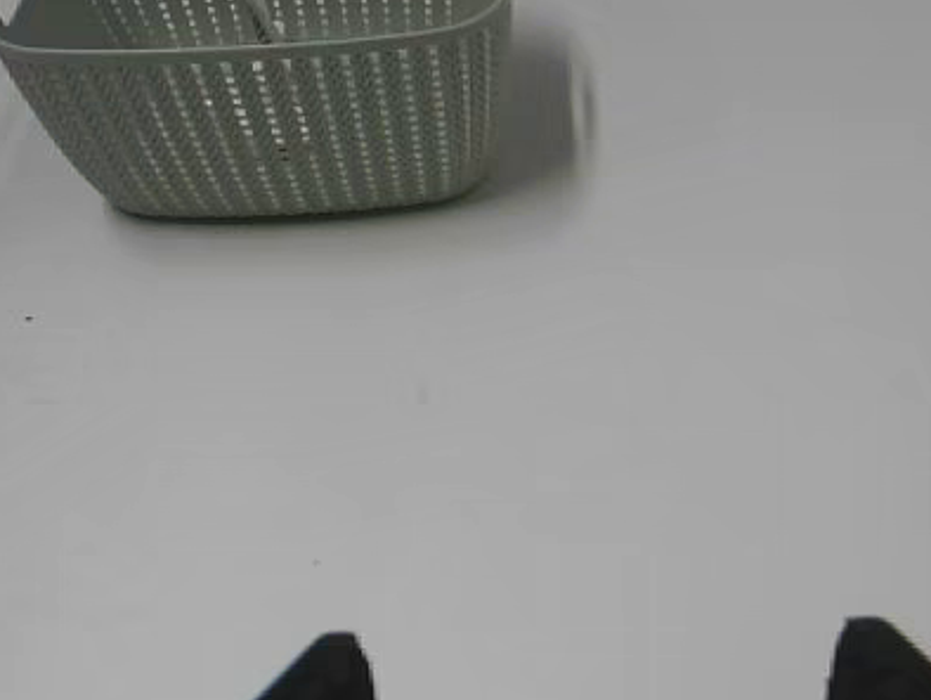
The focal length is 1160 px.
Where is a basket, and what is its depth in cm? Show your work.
Position in the image: (211, 81)
Edges: (17, 83), (499, 83)
Apparent span = 499 − 17 = 482 px
Physical span ≈ 18.5 cm
Depth = focal length × physical span / apparent span = 1160 × 18.5 / 482 = 44.5 cm
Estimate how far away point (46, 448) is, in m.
0.43
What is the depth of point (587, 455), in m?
0.42
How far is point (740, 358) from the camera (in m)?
0.45
